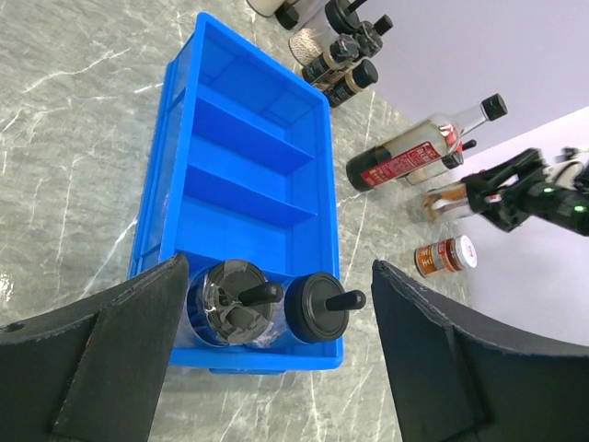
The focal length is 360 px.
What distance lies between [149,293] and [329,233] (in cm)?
31.3

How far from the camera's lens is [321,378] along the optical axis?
0.444 metres

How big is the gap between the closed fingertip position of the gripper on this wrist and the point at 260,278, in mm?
136

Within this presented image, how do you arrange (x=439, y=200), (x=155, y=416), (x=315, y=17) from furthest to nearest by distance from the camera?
1. (x=439, y=200)
2. (x=315, y=17)
3. (x=155, y=416)

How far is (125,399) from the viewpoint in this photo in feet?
0.317

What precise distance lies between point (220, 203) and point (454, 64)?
625 millimetres

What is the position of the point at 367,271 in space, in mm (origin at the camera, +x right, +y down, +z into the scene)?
(120, 77, 580)

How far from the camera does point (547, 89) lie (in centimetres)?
79.6

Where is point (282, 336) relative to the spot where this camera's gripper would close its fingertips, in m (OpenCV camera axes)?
(-0.003, 0.086, 0.179)

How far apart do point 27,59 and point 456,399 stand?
416 millimetres

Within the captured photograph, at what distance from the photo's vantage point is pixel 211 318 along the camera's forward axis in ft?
0.801

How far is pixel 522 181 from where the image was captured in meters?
0.570

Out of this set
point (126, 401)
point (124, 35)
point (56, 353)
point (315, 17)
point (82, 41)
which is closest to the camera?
point (56, 353)

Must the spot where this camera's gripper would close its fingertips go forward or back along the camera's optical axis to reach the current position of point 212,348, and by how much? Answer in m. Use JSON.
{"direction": "forward", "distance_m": 0.120}

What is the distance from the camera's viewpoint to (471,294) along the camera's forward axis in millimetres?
844

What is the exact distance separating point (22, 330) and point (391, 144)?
0.562 metres

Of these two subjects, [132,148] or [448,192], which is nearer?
[132,148]

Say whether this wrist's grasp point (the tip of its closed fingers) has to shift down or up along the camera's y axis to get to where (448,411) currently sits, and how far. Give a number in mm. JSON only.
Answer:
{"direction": "down", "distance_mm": 22}

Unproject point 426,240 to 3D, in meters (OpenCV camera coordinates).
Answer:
(0.282, 0.037, 0.760)

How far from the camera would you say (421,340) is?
0.092 metres

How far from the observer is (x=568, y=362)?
0.044 meters

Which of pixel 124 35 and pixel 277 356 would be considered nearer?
pixel 277 356

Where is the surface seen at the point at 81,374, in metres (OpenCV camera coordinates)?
(-0.046, 0.032, 0.077)

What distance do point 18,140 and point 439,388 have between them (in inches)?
14.11

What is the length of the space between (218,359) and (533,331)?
77.4cm

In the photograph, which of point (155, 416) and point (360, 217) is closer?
point (155, 416)

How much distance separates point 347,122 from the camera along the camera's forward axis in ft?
2.244
